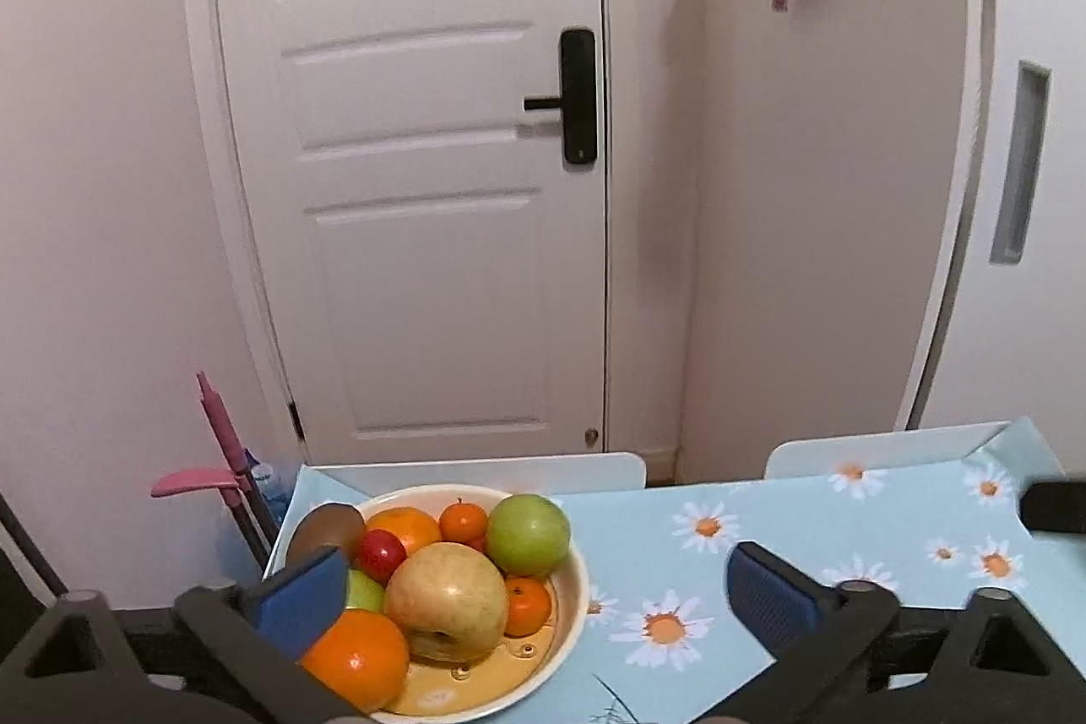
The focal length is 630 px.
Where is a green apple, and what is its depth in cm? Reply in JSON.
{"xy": [528, 530], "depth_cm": 38.8}
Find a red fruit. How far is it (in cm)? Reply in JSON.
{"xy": [382, 553], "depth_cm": 37.0}
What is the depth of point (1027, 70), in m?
0.369
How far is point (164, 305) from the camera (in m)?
0.986
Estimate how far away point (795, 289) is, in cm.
81.5
